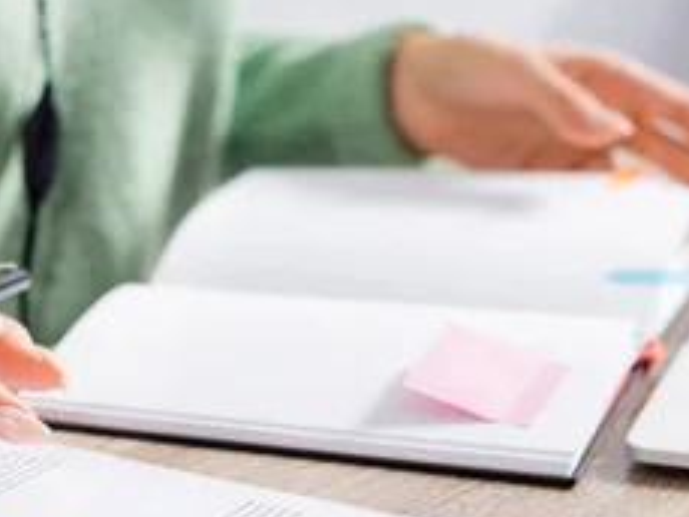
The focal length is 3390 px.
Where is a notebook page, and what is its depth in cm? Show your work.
Position in the image: (323, 377)
Endpoints: (58, 353), (612, 395)
Span in pixels = sqrt((612 - 58)**2 + (395 - 353)**2) = 556 px
Actual span ~ 18.0 cm
Distance = focal length * actual span / span in pixels = 3390 * 18.0 / 556 = 109.7 cm
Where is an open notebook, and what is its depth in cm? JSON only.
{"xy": [389, 305], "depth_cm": 116.1}
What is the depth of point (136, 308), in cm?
116.6
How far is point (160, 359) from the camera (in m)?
1.12
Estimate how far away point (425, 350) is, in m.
1.12
